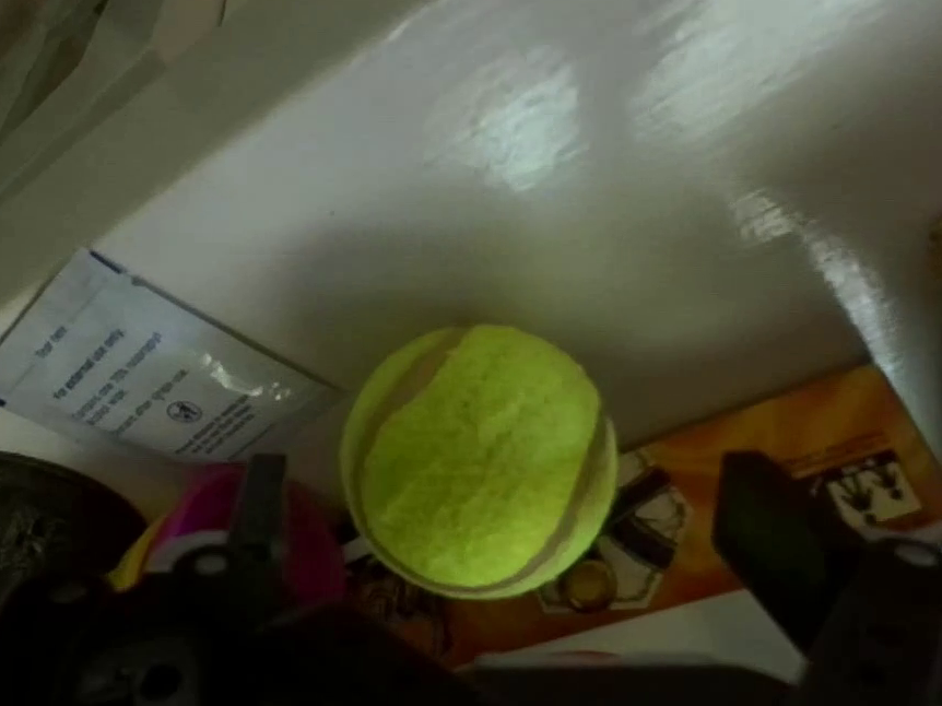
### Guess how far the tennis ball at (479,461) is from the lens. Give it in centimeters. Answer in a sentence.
The range from the camera to the tennis ball at (479,461) is 16.5 centimeters.

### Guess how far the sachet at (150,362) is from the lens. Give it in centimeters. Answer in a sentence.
The range from the camera to the sachet at (150,362) is 20.4 centimeters.

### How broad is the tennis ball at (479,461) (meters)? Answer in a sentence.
The tennis ball at (479,461) is roughly 0.061 meters across.

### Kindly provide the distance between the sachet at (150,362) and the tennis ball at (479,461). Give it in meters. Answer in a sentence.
In the real scene, the sachet at (150,362) and the tennis ball at (479,461) are separated by 0.089 meters, point to point.

